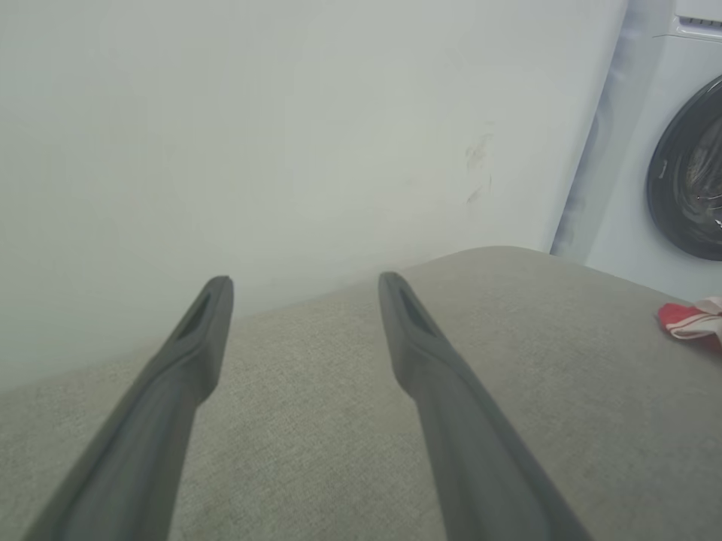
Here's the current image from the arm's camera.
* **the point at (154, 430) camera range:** 6.2 centimetres.
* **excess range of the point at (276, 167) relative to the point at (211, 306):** 36.1 centimetres.
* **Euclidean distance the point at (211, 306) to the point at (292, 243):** 42.4 centimetres.
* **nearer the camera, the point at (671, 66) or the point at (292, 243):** The point at (292, 243).
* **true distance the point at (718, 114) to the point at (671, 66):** 12.8 centimetres.
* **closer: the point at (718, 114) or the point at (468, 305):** The point at (468, 305).
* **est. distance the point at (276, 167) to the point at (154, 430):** 42.2 centimetres.
